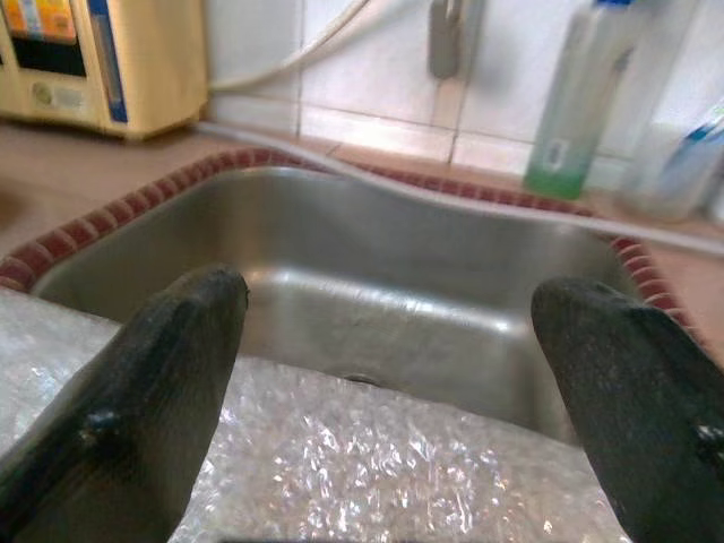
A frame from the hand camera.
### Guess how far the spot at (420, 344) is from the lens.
Looks like 49.6 cm.

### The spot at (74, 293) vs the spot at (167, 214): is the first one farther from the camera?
no

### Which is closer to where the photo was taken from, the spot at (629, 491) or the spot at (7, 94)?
the spot at (629, 491)

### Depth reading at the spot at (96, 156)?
I'd say 43.6 cm.

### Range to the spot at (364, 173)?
Estimated at 48.4 cm.

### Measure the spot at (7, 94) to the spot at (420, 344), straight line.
Estimated: 48.5 cm.

